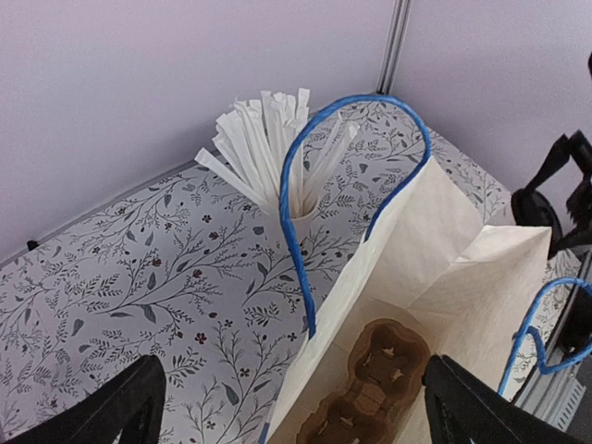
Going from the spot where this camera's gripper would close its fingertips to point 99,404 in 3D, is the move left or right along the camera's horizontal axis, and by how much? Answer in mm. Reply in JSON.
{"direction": "left", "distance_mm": 49}

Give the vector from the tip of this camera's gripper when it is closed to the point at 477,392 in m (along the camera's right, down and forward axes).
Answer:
(0.048, -0.006, -0.030)

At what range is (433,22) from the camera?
63.5 cm

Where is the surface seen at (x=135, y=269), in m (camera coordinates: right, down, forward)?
(-0.258, 0.085, 0.467)

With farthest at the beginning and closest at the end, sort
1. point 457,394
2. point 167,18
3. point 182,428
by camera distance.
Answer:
point 167,18 > point 182,428 > point 457,394

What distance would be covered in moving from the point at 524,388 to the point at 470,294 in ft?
0.869

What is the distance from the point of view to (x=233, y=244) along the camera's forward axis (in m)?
0.508

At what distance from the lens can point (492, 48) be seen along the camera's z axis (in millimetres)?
548

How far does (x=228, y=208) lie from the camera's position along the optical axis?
55.3 cm

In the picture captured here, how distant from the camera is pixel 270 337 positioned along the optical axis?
418 mm

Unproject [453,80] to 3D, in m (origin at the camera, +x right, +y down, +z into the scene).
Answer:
(0.406, -0.349, 0.677)

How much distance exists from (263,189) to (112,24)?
0.346m

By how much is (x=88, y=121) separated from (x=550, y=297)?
2.963 feet

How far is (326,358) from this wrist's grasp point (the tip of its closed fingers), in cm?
34.0

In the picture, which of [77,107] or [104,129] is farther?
[104,129]

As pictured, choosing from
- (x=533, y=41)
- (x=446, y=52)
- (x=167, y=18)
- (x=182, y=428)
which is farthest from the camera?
(x=446, y=52)

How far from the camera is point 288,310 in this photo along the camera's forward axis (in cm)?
44.5

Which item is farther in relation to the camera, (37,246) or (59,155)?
(37,246)

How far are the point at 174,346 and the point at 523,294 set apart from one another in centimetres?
42.0

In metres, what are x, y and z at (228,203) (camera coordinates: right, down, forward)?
(-0.118, -0.027, 0.562)

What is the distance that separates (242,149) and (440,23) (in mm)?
635

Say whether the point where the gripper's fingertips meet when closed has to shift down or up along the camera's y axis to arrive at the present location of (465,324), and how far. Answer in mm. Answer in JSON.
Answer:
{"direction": "down", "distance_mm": 67}

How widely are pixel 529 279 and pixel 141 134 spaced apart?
60.5 cm

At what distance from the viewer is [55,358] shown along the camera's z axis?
0.359 meters

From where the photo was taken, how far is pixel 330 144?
39.0 cm

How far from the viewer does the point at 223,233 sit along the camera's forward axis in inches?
20.53
